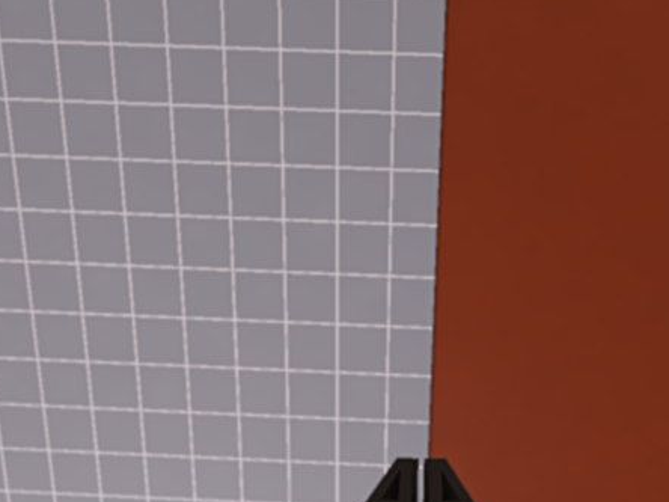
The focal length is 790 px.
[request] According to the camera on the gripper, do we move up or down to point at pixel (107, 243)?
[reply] up
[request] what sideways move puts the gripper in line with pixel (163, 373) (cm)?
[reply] left by 9.6
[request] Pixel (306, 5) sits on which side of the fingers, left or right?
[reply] left
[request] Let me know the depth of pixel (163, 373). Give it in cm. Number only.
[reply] 29.0
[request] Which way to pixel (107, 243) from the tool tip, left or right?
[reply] left
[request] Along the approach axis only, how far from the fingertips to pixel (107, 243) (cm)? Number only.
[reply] 14.0
